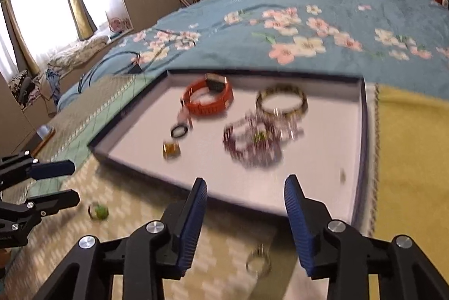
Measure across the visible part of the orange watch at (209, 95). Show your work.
True span: about 6.4 cm
Opposite edges: (188, 111), (229, 82)
Span in the image = sqrt((229 - 188)^2 + (111 - 82)^2) = 50 px
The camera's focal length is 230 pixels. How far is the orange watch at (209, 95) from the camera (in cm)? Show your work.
Distance = focal length * true span / span in the image = 230 * 6.4 / 50 = 29.4 cm
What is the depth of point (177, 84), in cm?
36.8
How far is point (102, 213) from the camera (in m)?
0.20
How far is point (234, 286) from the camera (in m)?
0.14
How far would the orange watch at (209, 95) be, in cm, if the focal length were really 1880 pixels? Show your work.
Distance = focal length * true span / span in the image = 1880 * 6.4 / 50 = 240.6 cm
